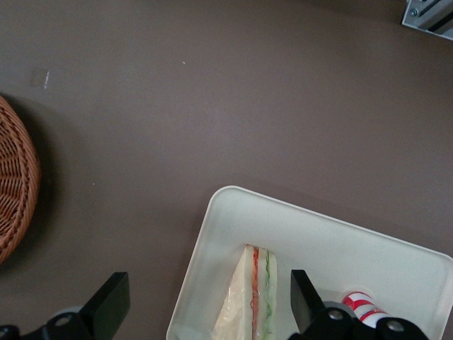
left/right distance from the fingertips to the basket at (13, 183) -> 11.6 in left.
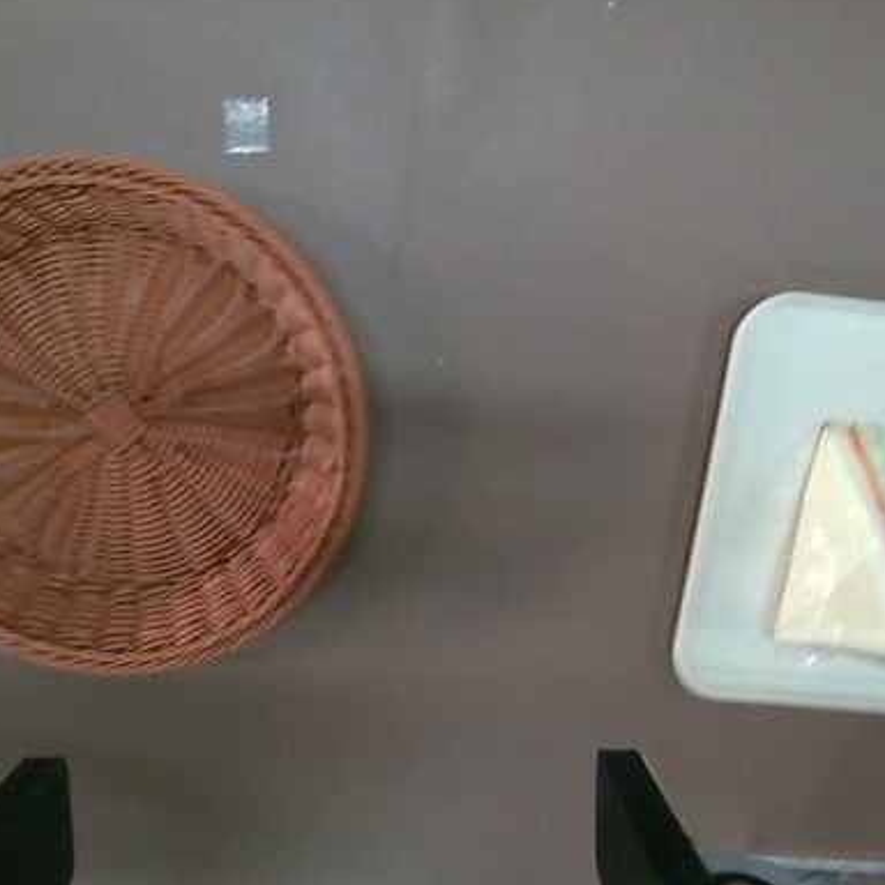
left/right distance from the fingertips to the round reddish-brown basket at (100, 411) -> 6.4 in left.
